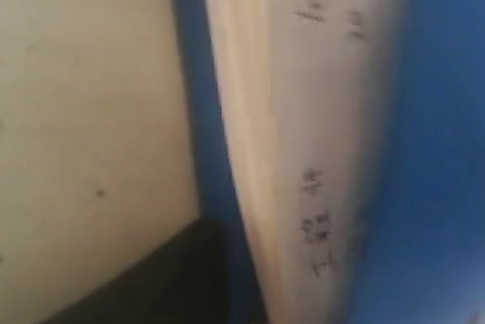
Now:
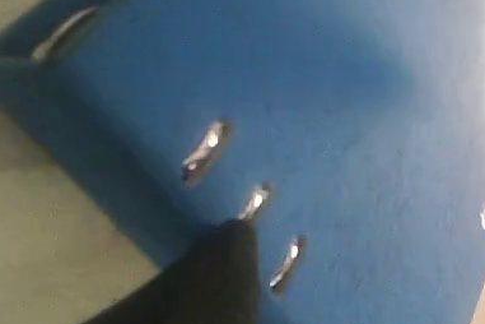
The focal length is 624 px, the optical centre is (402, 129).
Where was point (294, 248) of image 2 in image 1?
moved
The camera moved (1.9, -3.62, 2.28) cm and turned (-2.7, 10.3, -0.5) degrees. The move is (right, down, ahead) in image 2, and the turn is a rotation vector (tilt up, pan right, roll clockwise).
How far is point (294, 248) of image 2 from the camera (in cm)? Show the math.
Same point in image 1: it moved, so can't triangulate
Depth ≈ 13.9 cm
